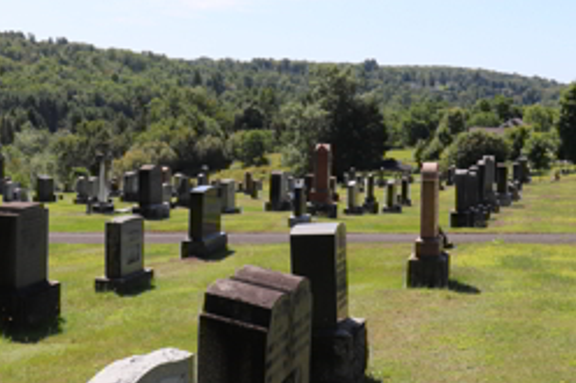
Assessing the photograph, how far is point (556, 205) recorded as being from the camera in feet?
112

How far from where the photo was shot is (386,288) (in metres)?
16.0

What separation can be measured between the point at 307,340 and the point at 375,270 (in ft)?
35.2

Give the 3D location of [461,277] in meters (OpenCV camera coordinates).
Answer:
(3.17, 1.56, 16.79)

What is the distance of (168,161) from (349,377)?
7023 centimetres

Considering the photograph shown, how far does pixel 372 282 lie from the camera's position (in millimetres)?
16914

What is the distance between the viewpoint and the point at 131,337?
1244 cm

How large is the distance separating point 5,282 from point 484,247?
1150 cm

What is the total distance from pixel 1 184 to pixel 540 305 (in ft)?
101

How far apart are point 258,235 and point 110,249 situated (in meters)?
9.76

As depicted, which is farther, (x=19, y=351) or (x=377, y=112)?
(x=377, y=112)

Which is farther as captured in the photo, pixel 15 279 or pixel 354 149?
pixel 354 149

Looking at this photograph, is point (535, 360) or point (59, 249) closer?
point (535, 360)

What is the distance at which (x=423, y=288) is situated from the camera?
15.8m

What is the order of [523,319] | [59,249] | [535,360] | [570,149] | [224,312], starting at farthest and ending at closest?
[570,149] > [59,249] > [523,319] > [535,360] > [224,312]

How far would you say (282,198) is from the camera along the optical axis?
3311cm

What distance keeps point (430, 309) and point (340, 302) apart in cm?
409

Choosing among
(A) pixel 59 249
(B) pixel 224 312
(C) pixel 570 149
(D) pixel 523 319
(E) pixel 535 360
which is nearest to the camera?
(B) pixel 224 312

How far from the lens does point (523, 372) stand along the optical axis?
10.4 m

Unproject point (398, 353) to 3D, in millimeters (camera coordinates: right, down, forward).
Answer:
(1354, 2016, 11324)

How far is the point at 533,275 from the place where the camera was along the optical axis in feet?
55.8

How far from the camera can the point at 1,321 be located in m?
13.3

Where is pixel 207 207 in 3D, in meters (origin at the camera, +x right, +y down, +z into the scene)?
(-1.94, 0.37, 20.92)
